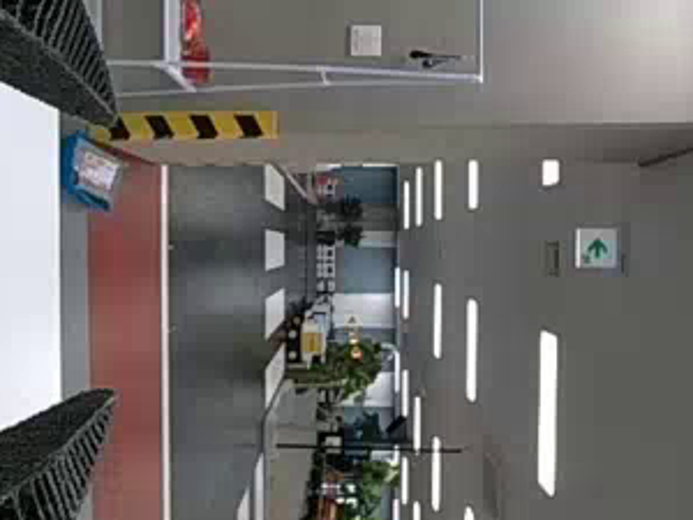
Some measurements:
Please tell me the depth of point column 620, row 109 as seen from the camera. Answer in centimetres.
Around 200.1cm.
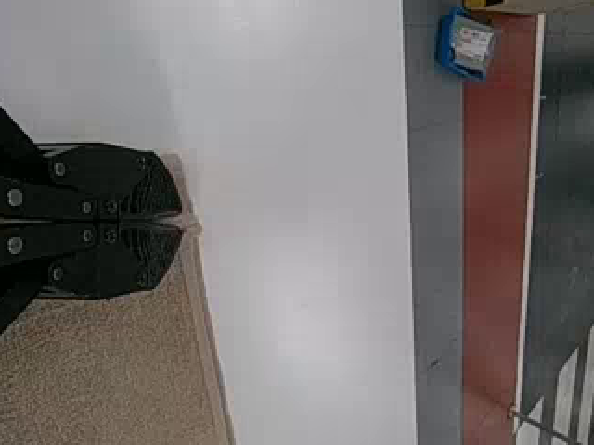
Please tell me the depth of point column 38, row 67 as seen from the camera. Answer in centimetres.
Around 18.4cm.
